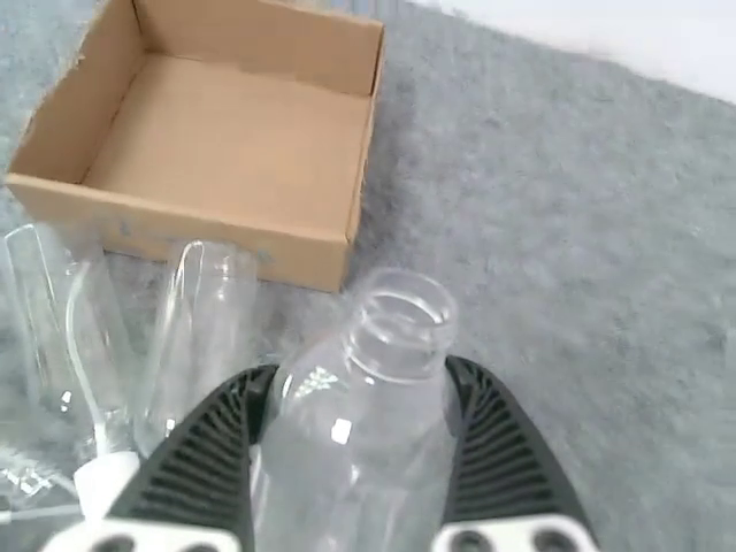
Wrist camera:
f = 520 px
What's the camera's distance to point (715, 506)?
a: 100.7 cm
b: 14.2 cm
c: 52.5 cm
d: 27.3 cm
-> d: 27.3 cm
Does the gap between the lens and point (17, 296) exceed 50 cm?
a: No
b: Yes
-> a: No
How far into the scene is point (102, 330), counting from the camera?
a: 96.9 cm
b: 25.2 cm
c: 49.4 cm
-> b: 25.2 cm
From the camera's point of view, which is nearer: point (293, 47) or point (551, 79)?
a: point (551, 79)
b: point (293, 47)
-> b: point (293, 47)
